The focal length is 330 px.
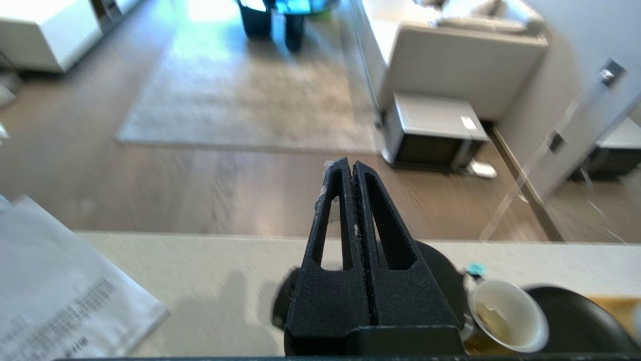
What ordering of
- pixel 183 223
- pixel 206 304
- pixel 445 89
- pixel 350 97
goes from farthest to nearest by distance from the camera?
pixel 350 97
pixel 445 89
pixel 183 223
pixel 206 304

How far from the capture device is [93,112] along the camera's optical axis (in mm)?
2059

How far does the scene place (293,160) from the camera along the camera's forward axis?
191.4 centimetres

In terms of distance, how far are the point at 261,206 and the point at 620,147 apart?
201.6 cm

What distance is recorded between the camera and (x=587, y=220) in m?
1.704

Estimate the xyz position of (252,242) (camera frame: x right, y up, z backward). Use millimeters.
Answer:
(-122, -103, -574)

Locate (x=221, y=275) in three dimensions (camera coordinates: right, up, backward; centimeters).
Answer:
(-16.2, -14.8, -52.6)

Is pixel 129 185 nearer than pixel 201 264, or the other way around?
pixel 201 264

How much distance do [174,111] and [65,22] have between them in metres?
0.896

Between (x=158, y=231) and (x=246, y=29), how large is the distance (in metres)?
2.121

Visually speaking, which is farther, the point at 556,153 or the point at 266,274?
the point at 556,153

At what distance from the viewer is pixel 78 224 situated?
1483 mm

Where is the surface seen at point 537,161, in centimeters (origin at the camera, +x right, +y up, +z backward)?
(117.8, 12.4, -176.2)

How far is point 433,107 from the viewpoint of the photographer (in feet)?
6.195

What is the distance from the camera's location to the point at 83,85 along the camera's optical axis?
2.247 metres

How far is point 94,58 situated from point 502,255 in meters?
3.030

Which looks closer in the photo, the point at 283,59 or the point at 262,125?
the point at 262,125

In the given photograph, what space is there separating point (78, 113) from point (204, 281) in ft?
6.936

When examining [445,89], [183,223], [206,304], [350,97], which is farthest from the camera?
[350,97]

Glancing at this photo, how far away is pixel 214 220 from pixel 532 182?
1706mm

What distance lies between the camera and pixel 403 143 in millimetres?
1758

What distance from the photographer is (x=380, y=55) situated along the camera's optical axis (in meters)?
2.043

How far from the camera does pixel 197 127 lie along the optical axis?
2.055m
